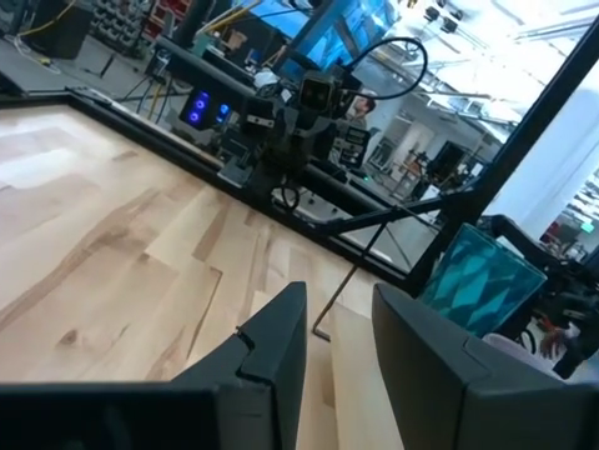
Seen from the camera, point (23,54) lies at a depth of 3.7 m.
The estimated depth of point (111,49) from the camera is 5.2 m.
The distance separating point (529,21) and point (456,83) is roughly 1.0 m.
